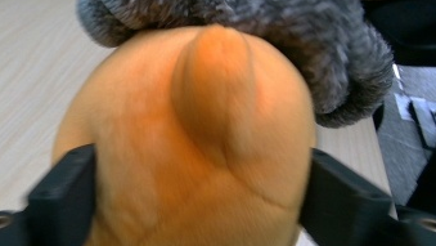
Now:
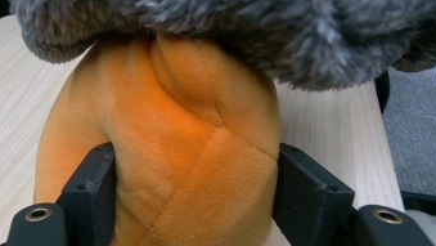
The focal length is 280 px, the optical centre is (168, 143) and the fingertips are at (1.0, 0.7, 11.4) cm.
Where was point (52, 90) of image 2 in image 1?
[51, 68]
